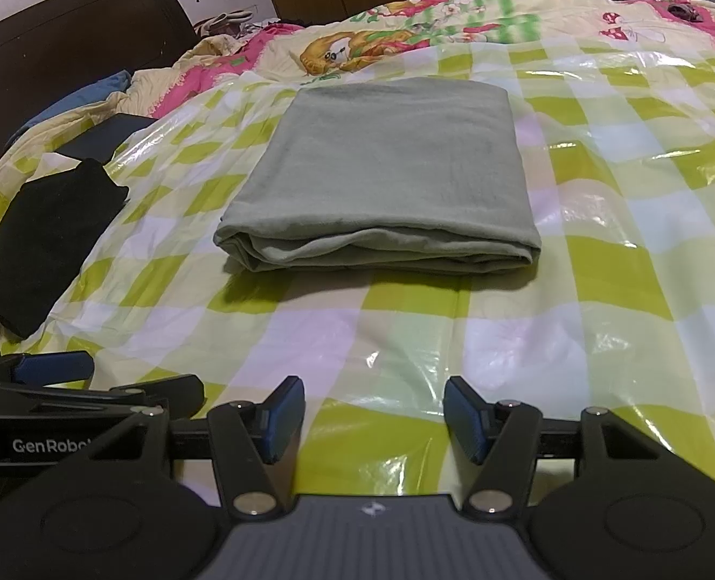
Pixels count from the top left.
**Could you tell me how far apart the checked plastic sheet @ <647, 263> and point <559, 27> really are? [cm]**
58.4

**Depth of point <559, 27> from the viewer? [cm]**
51.7

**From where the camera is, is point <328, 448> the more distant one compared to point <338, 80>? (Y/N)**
N.

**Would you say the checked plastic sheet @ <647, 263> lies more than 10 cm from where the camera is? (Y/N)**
Y.

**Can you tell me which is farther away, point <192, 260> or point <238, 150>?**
point <238, 150>

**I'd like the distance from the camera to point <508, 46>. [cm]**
49.7

